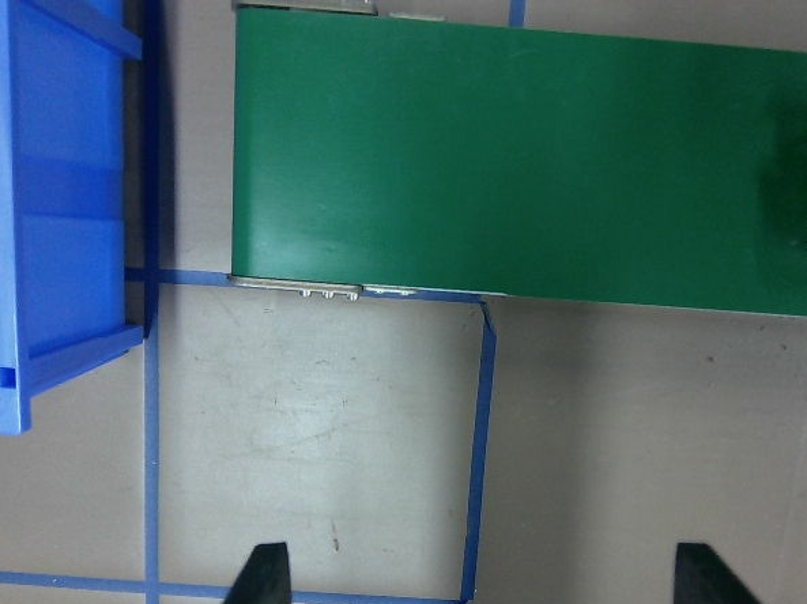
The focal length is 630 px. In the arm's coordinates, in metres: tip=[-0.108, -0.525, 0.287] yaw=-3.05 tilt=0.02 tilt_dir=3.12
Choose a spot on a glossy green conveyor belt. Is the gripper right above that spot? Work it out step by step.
Glossy green conveyor belt: pixel (418, 155)
Going straight down, the gripper lands at: (453, 361)
Gap right in the image ≈ -0.020 m
Gap up in the image ≈ 0.134 m
Image right, in the arm's axes = (cos(yaw), sin(yaw)) = (cos(-3.05), sin(-3.05)) = (-0.996, -0.091)
Image up, in the arm's axes = (-sin(yaw), cos(yaw)) = (0.091, -0.996)
Move = gap right · image right + gap up · image up = -0.020 · (-0.996, -0.091) + 0.134 · (0.091, -0.996) = (0.032, -0.132) m
New position = tip + move = (-0.108, -0.525) + (0.032, -0.132) = (-0.076, -0.657) m
Distance to move = √(0.032² + (-0.132)²) = 0.136 m
Lined up (within 0.02 m)? 0.136 ≥ 0.02, so no
